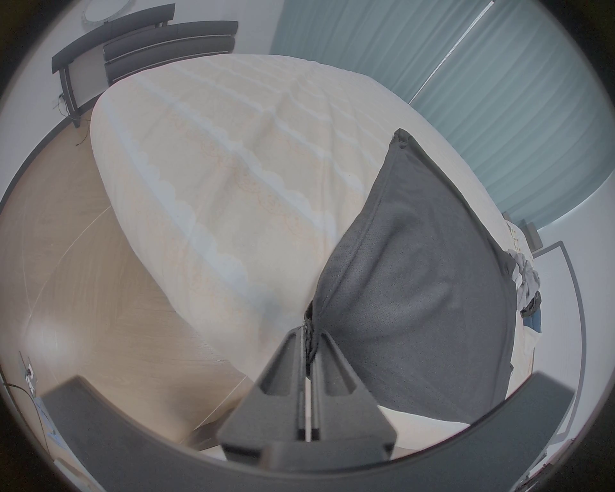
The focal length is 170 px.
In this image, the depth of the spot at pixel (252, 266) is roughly 0.107 metres.
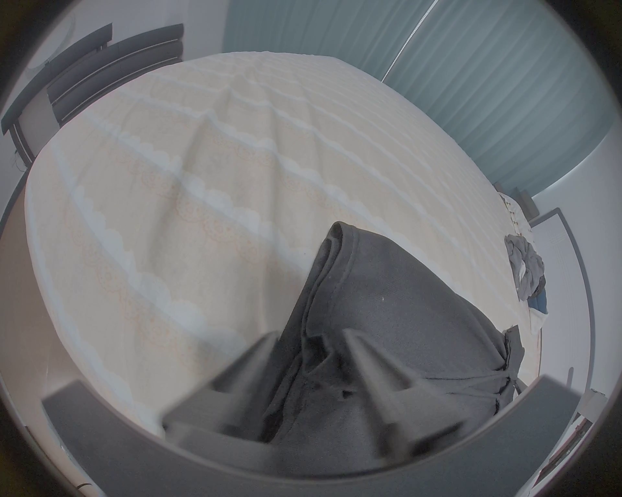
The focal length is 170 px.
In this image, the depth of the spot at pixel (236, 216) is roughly 0.117 metres.
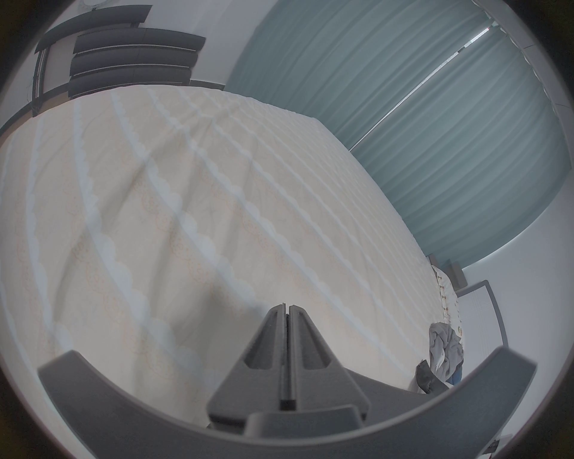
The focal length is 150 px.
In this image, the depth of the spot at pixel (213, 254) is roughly 0.141 metres.
